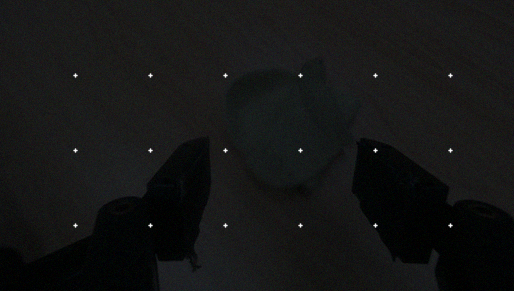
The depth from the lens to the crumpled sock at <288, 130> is 19 cm.
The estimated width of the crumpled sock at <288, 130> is 8 cm.
